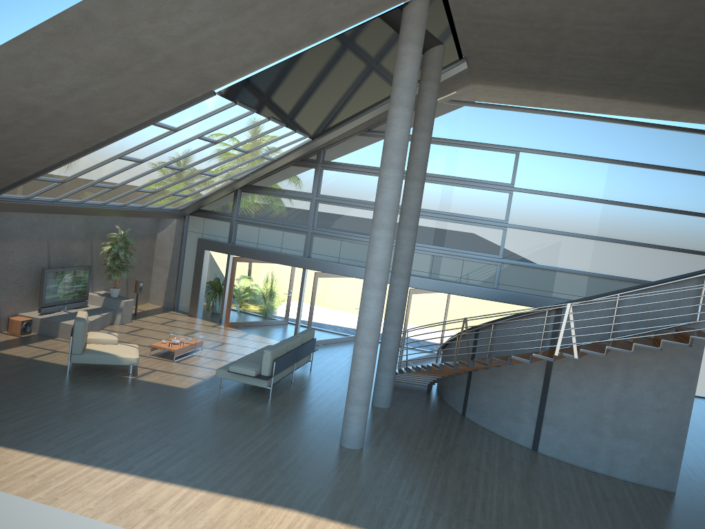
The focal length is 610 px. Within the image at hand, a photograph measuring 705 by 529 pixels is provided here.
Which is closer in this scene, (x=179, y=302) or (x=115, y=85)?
(x=115, y=85)

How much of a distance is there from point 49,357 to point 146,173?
13.6 ft

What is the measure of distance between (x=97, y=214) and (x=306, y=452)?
8340 mm

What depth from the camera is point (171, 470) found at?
26.2 feet

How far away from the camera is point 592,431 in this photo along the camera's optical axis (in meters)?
10.1

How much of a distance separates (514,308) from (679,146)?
656 inches

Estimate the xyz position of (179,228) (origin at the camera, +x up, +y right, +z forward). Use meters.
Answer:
(1.07, -5.13, 18.08)

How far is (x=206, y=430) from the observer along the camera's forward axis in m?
9.44

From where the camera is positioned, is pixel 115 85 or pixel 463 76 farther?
pixel 463 76

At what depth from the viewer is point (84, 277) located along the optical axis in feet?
49.0

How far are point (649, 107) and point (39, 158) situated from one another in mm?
13266

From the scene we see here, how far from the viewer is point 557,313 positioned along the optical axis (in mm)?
10428

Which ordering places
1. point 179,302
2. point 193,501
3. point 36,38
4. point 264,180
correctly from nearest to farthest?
point 36,38, point 193,501, point 264,180, point 179,302

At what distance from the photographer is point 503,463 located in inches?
389

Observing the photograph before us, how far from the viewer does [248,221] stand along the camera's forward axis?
17.0 metres

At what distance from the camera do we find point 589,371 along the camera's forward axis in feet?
33.1

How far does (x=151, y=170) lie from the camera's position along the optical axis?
41.6 feet

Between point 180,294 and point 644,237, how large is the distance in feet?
41.7

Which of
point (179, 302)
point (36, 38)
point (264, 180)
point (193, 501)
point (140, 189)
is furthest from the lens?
point (179, 302)

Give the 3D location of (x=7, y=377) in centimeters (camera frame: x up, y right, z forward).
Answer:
(-195, -593, 1051)

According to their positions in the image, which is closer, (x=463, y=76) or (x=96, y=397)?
(x=96, y=397)

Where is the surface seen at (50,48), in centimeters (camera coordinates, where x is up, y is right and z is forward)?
(247, -345, 698)

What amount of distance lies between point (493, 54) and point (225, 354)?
868 centimetres
